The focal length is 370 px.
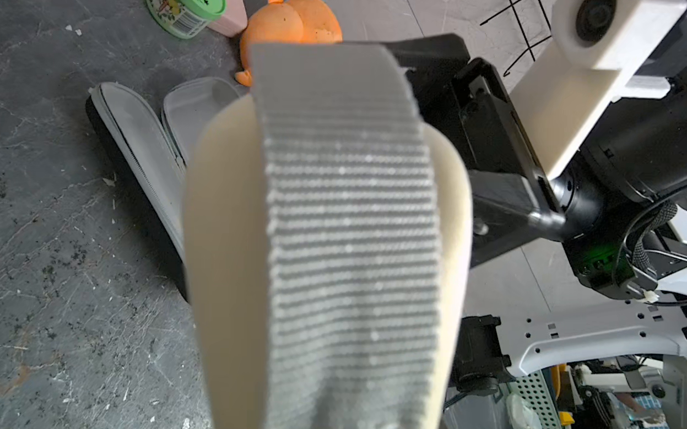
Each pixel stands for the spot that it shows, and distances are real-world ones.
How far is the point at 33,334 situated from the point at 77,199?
8.8cm

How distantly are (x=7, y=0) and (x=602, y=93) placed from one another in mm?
387

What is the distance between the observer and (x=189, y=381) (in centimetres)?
29.8

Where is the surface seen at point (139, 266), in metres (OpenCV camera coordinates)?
(-0.160, 0.037, 0.289)

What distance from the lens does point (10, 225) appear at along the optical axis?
22.7cm

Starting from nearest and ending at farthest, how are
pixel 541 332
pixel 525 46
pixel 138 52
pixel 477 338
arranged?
pixel 138 52 < pixel 541 332 < pixel 477 338 < pixel 525 46

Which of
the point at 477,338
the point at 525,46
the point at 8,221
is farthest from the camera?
the point at 525,46

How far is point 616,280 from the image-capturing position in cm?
25.0

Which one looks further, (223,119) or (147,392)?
(147,392)

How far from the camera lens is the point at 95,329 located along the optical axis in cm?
25.2

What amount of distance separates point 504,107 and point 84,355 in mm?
287

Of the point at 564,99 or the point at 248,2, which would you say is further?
the point at 248,2

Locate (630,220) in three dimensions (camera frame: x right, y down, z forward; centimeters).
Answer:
(17.5, 0.2, 23.3)

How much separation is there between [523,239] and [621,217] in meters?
0.12

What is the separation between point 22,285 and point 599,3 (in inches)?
12.84

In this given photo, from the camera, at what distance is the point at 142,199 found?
0.26 meters

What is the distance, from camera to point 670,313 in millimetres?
415

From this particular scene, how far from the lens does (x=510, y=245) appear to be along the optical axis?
0.540 ft

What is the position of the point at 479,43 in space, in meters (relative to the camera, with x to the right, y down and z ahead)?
(0.249, -0.297, 0.664)

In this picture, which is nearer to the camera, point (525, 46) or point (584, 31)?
point (584, 31)

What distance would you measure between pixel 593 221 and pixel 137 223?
330 millimetres

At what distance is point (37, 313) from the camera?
228mm

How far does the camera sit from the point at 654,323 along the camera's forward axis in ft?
1.38
